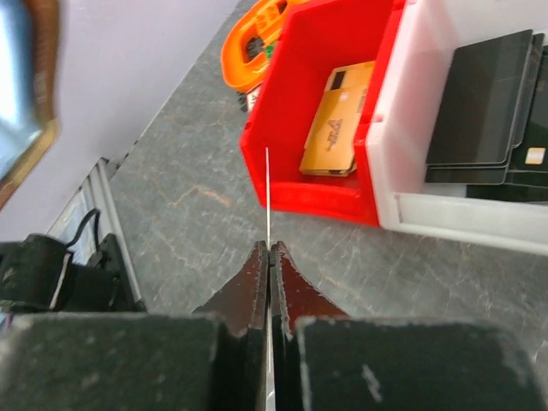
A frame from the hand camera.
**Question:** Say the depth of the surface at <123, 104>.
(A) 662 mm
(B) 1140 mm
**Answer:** A

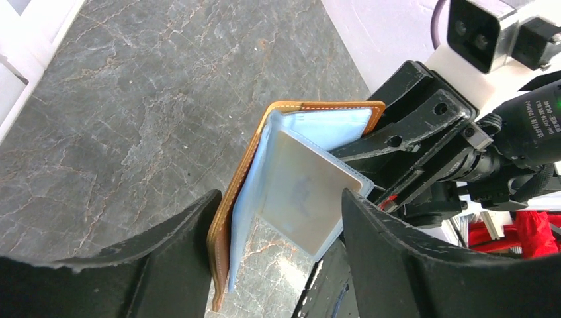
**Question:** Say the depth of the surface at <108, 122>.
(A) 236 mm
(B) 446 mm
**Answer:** A

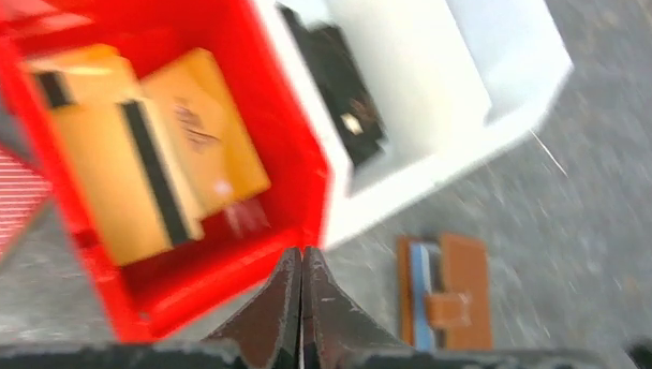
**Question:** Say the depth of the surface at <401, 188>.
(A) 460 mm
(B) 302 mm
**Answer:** B

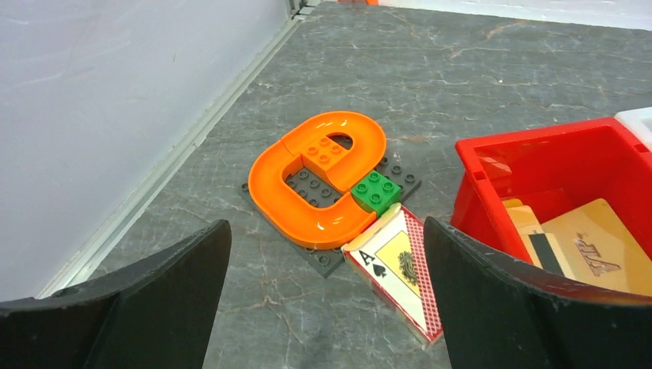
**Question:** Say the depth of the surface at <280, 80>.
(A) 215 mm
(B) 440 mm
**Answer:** B

